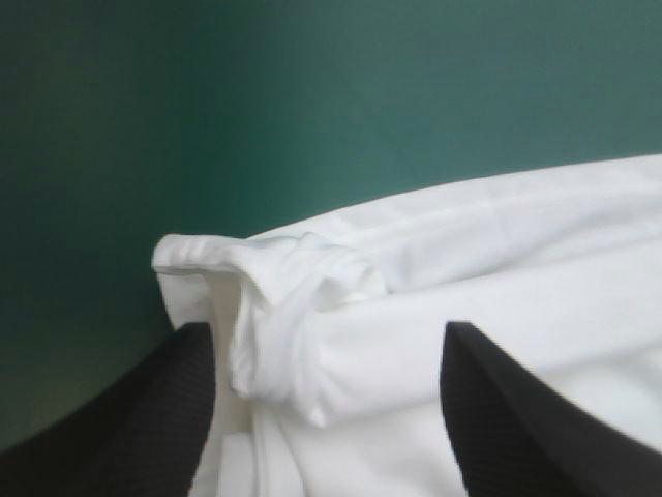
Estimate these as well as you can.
Q1. What's the depth to the bunched cloth located at (311, 342)?
(A) 11 centimetres (B) 7 centimetres (C) 22 centimetres (D) 15 centimetres
A1. C

Q2. Give me the depth of point (443, 479).
(A) 12 centimetres (B) 23 centimetres
A2. B

Q3. From where this photo was taken, how far away is point (468, 80)?
(A) 17 centimetres (B) 28 centimetres
A3. B

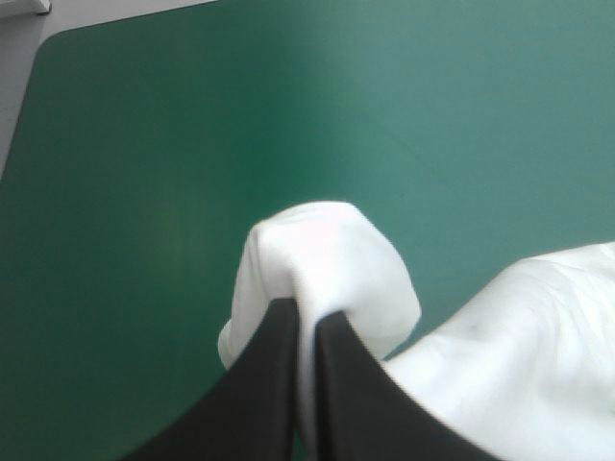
Q4. What's the depth to point (84, 270)?
(A) 42 centimetres (B) 24 centimetres
A4. A

Q5. Give me the depth of point (573, 26).
(A) 22 centimetres (B) 95 centimetres (C) 46 centimetres (D) 11 centimetres
A5. C

Q6. From where this photo was taken, how far away is point (504, 69)?
(A) 94 centimetres (B) 45 centimetres
A6. B

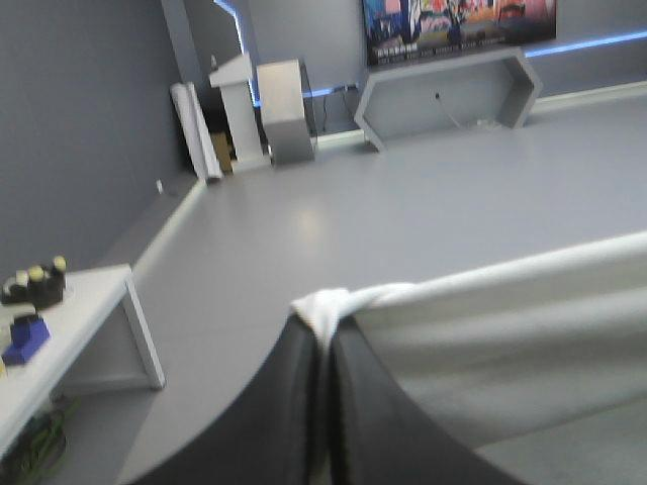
Q7. What's the depth to point (395, 51)?
(A) 459 centimetres (B) 213 centimetres (C) 313 centimetres
A7. C

Q8. Give me the depth of point (268, 17).
(A) 508 centimetres (B) 316 centimetres
A8. B

Q9. From where this photo was taken, how far away is point (436, 431)?
(A) 2 centimetres (B) 4 centimetres (C) 7 centimetres
A9. C

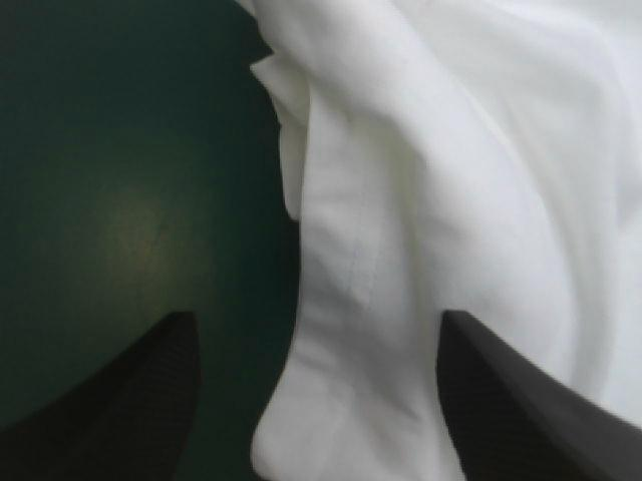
Q10. What's the depth to point (573, 190)?
(A) 22 centimetres (B) 16 centimetres
A10. B

Q11. Give me the depth of the teal-green cover located at (130, 225).
(A) 34 centimetres (B) 71 centimetres (C) 17 centimetres
A11. C

Q12. From where this photo was taken, how far away is point (286, 435)?
(A) 7 centimetres (B) 35 centimetres (C) 16 centimetres
A12. C

